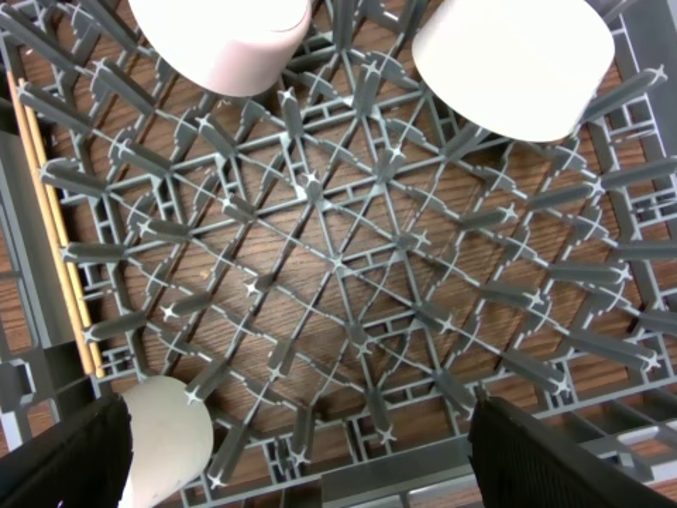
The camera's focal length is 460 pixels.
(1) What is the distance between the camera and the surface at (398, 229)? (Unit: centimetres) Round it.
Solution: The camera is 36 cm from the surface at (398, 229).
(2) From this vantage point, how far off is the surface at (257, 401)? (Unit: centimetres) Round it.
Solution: I'd estimate 35 cm.
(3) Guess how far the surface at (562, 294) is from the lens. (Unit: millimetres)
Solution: The surface at (562, 294) sits about 368 mm away.
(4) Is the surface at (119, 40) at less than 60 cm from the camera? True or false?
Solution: true
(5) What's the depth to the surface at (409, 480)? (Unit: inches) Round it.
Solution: Depth: 12 in.
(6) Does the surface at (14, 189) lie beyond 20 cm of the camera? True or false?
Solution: true
